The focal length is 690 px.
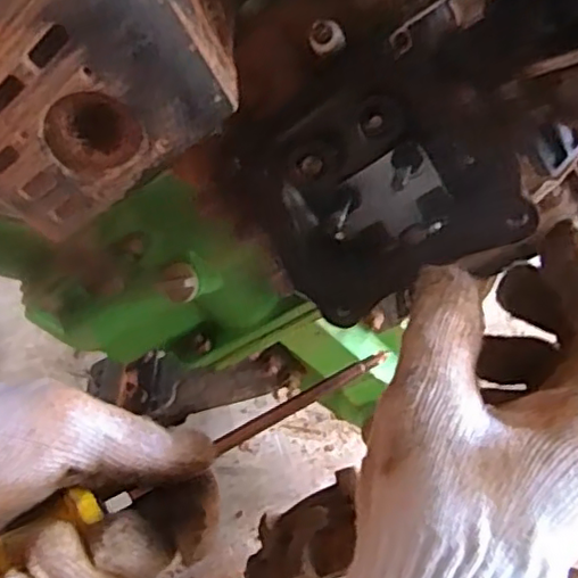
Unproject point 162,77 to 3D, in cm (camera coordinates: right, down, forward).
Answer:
(-4.3, -6.7, 22.6)

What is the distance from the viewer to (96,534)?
0.25m

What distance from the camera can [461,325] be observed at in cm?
26.4

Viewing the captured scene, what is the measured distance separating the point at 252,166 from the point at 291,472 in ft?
2.12

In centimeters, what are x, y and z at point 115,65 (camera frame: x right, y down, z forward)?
(-5.7, -7.0, 22.1)

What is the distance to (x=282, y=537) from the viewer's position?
56.1 cm

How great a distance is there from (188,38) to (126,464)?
161 mm

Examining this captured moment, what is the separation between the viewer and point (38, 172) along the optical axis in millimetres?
247

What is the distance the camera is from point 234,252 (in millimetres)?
524

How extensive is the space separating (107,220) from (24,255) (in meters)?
0.09

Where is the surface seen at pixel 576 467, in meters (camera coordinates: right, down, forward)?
(0.089, 0.058, 0.227)

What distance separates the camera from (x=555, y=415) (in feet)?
0.78

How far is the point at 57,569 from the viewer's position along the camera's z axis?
0.24 m

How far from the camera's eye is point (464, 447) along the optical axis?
230 millimetres

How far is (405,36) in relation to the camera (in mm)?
286
